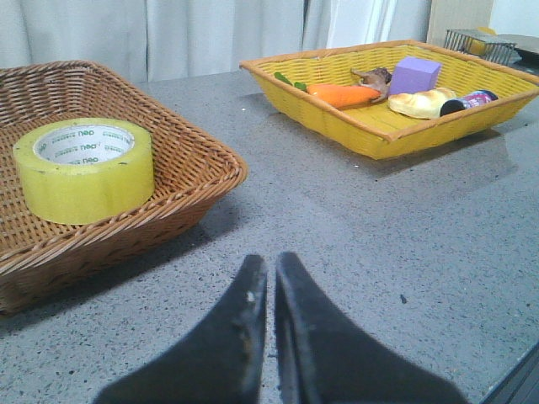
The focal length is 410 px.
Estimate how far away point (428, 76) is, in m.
0.654
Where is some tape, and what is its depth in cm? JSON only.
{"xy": [85, 168], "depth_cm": 33.2}
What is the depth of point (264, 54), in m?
0.814
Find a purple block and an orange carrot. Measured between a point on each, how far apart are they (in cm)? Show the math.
Purple block: pixel (414, 75), depth ≈ 66.7 cm
Orange carrot: pixel (339, 96), depth ≈ 61.2 cm
Difference across the image ≈ 13.6 cm
Depth difference = 66.7 - 61.2 = 5.5 cm
Straight-line distance = √(difference across the image² + depth difference²) = √(13.6² + 5.5²) = 14.7 cm
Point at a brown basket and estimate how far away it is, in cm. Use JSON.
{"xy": [45, 256], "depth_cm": 24.8}
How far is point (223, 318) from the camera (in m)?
0.077
